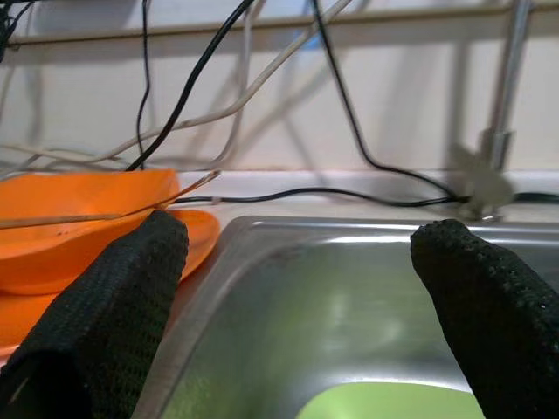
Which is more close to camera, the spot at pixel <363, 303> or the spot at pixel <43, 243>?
The spot at pixel <43, 243>
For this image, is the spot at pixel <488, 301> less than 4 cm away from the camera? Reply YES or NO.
NO
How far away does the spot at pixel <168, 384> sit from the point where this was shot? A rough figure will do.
Approx. 18 cm
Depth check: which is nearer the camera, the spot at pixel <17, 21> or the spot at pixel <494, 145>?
The spot at pixel <494, 145>
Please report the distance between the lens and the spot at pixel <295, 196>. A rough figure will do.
Approx. 42 cm
